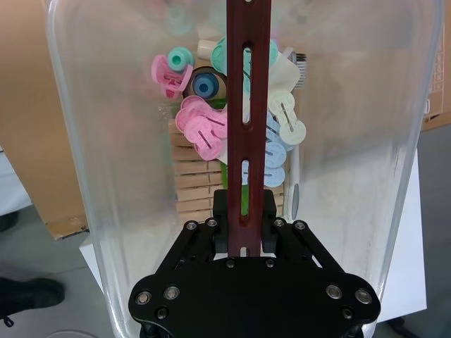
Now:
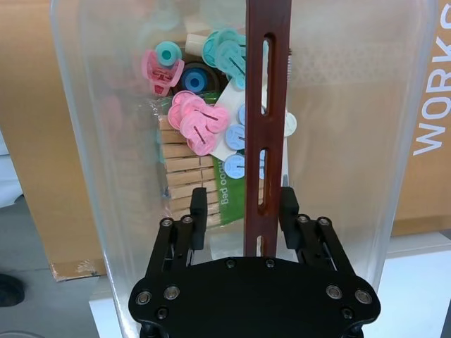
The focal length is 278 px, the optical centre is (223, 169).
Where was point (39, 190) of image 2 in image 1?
[23, 158]
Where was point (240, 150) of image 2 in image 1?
hidden
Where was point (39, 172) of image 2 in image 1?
[20, 142]
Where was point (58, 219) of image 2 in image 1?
[44, 181]
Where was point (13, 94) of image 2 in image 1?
out of view
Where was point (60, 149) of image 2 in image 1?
[32, 119]
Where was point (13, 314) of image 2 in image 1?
[59, 314]
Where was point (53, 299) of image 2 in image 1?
[90, 296]
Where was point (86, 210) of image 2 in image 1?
[64, 169]
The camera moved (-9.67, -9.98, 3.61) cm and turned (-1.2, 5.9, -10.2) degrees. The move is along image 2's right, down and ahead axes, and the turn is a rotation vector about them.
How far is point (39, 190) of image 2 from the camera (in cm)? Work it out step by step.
Match in image 1: (23, 158)
Lens distortion: small
Without the rotation = (23, 158) rotated by (1.2, -5.9, 10.2) degrees = (-18, 110)
Disparity in y = 110 - 190 = -80 px
Pixels from centre = 110 - 169 = -59 px
Depth = (focal length * move down - pixels from centre * move ahead) / disparity = (278 * (-9.98) - (-59) * 3.61) / (-80) = (-2774.44 - (-212.99)) / (-80) = -2561.45 / (-80) = 32.0 cm
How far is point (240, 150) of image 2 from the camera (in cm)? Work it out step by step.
Match in image 1: hidden, so can't triangulate
Depth ~ 28.8 cm
